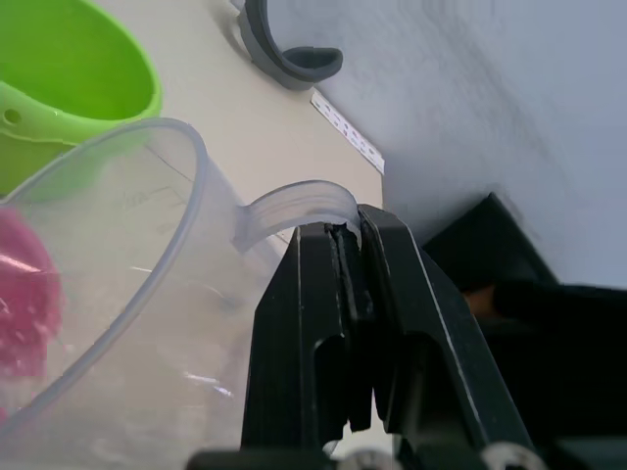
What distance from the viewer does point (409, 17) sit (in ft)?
2.079

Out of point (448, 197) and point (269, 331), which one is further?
point (448, 197)

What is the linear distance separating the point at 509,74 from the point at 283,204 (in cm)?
74.9

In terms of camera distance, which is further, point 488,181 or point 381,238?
point 488,181

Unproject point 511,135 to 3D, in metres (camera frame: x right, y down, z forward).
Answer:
(0.401, -0.194, 0.766)

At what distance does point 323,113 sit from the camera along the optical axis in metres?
0.687

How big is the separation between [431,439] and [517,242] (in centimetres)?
87.6

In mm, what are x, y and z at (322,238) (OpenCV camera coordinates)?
(2, 1, 75)

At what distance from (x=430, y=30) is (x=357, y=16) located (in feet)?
0.421

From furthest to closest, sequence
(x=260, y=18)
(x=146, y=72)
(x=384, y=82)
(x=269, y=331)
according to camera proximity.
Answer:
(x=384, y=82)
(x=260, y=18)
(x=146, y=72)
(x=269, y=331)

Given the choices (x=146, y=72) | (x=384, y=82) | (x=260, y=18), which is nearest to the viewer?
(x=146, y=72)

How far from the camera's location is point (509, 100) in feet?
2.359

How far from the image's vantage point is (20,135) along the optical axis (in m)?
0.167

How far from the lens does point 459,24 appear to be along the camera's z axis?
0.638 metres

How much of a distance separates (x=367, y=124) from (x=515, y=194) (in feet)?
1.224

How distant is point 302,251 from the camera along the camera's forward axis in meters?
0.072

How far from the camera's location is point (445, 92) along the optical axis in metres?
0.720

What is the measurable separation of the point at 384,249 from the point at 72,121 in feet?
0.544

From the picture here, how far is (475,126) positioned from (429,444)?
801mm

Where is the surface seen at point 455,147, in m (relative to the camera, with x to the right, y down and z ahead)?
(0.295, -0.176, 0.794)

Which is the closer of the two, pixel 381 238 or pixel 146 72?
pixel 381 238

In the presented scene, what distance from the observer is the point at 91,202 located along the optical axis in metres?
0.151

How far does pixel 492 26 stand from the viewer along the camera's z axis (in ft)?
2.084
